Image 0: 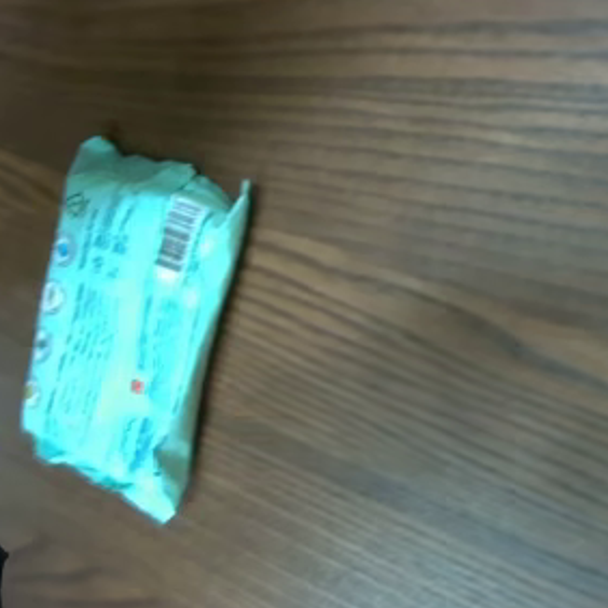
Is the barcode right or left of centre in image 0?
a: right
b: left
b
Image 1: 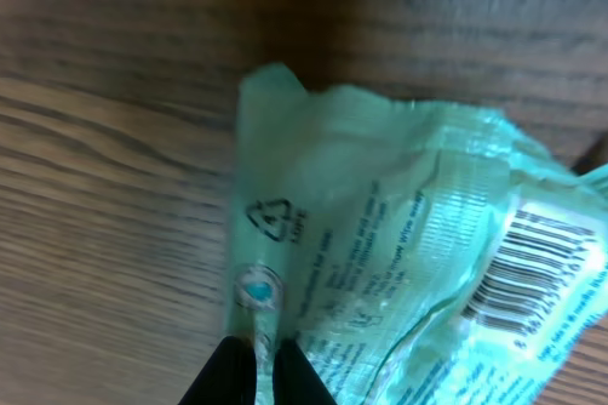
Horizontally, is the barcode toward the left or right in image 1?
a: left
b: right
b
